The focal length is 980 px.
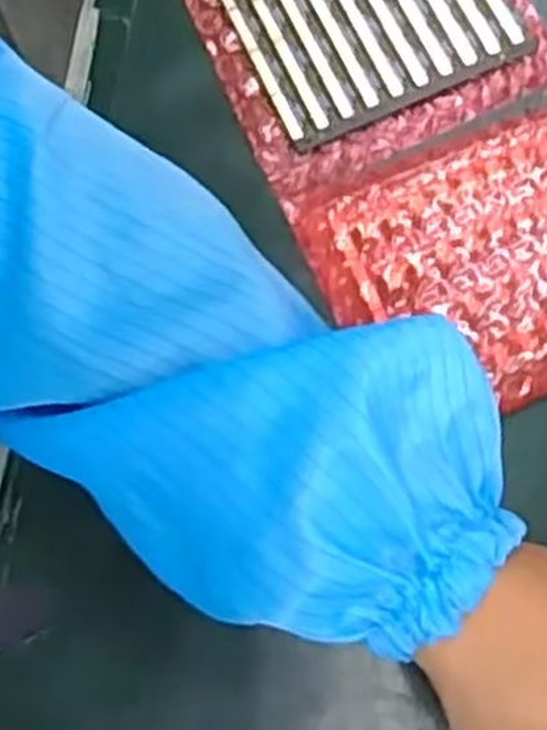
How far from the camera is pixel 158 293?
0.890 feet

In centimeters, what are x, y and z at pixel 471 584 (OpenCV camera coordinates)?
(4.9, 5.3, 24.8)

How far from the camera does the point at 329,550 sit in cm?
24.0

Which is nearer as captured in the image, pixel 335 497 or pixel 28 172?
pixel 335 497

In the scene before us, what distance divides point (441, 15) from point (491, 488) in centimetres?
18.3

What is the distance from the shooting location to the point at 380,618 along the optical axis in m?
0.250

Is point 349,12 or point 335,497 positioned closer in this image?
point 335,497

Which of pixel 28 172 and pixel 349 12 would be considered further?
pixel 349 12

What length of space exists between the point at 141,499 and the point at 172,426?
0.082ft

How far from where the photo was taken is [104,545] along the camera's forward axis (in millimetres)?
332

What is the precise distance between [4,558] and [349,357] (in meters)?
0.143

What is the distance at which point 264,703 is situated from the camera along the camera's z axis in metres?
0.321

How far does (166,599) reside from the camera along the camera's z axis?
1.081ft

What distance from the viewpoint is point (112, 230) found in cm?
27.4

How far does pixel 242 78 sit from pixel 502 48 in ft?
0.319

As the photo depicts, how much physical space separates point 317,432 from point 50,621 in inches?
5.12

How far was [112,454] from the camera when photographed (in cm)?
27.3

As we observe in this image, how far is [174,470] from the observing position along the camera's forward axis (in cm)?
26.0

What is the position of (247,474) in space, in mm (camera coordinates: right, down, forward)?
(-6, 26, 248)

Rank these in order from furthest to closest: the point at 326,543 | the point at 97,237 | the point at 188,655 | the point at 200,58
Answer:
the point at 200,58 → the point at 188,655 → the point at 97,237 → the point at 326,543

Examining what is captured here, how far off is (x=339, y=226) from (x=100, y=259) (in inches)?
3.78

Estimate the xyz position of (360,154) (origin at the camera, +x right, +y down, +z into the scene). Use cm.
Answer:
(3.1, -7.6, 34.7)

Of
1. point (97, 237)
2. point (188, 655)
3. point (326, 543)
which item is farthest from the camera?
point (188, 655)
